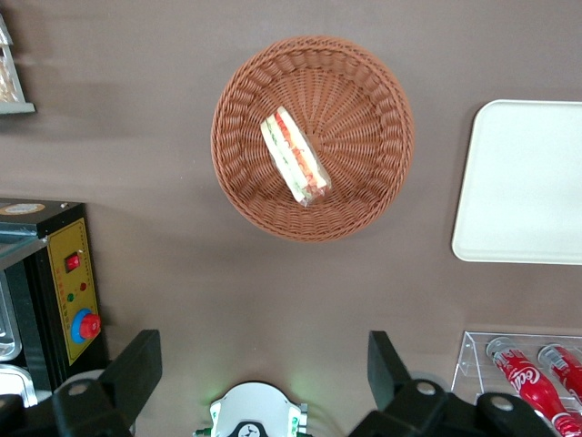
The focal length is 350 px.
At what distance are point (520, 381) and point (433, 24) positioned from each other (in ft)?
1.90

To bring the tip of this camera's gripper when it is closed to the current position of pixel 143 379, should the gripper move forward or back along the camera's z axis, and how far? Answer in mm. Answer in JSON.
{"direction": "back", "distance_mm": 32}

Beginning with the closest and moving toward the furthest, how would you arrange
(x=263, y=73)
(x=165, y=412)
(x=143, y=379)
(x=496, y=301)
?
(x=143, y=379)
(x=263, y=73)
(x=496, y=301)
(x=165, y=412)

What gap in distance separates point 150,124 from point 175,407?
582mm

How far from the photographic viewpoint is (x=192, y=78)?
1.770ft

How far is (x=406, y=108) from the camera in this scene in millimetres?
490

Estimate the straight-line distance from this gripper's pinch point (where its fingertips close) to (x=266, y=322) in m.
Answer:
0.53

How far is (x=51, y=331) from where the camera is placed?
1.754ft

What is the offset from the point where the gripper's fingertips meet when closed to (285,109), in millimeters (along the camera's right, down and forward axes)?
(0, -214, 339)

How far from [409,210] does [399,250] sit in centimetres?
7.4

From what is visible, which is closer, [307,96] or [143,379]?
[143,379]

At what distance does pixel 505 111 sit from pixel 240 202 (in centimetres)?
43.2

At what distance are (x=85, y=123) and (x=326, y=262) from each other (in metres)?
0.46

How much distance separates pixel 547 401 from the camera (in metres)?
0.54

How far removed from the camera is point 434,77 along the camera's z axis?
53.0 cm

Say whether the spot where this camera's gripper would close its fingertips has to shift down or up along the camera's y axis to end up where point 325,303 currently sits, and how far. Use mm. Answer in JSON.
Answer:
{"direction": "down", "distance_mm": 98}

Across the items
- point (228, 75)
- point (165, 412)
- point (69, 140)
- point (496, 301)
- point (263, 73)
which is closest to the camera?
point (263, 73)

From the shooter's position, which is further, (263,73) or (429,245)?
(429,245)

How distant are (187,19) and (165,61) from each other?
6.9cm

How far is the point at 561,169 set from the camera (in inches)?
22.31

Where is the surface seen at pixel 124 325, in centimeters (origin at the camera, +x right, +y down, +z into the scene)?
(-33.1, 20.0, 68.6)

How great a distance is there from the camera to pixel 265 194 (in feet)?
1.90

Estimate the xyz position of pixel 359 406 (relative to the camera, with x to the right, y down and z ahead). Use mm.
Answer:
(138, 383, 734)

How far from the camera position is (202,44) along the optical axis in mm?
524

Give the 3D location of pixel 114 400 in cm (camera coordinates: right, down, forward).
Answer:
(-5.7, 5.6, 11.2)

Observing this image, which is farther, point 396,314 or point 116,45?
point 396,314

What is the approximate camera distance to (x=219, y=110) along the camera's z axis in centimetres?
50.1
